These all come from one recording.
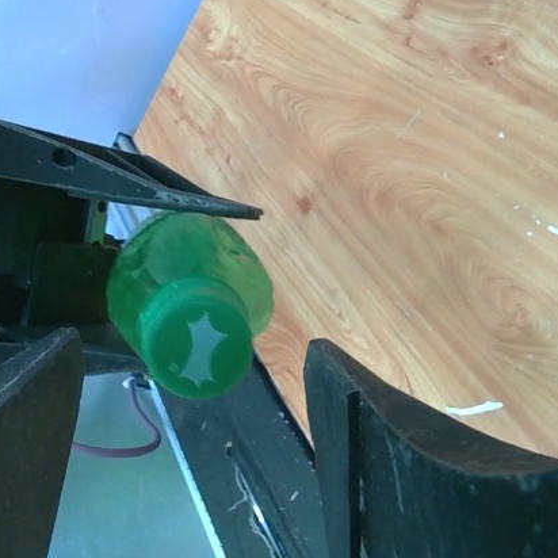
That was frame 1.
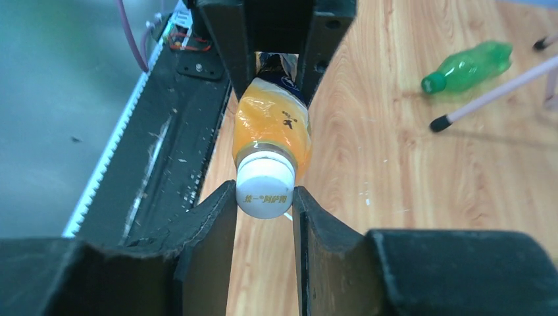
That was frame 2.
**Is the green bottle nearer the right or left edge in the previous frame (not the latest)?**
left

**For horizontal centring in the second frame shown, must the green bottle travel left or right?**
left

